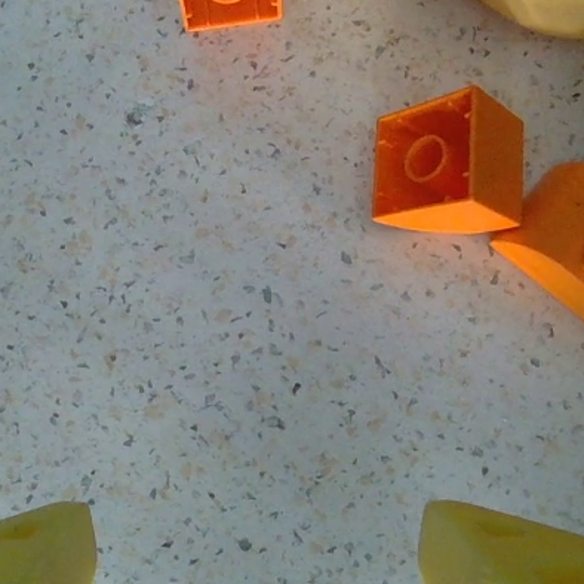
(1) Which horizontal direction must the orange brick at [449, 153] itself travel to be centred in the picture?
1. left
2. right
Solution: 1. left
(2) Is the orange brick at [449, 153] too wide relative to a 0.6 inches gripper opening?
1. Yes
2. No
Solution: 1. Yes
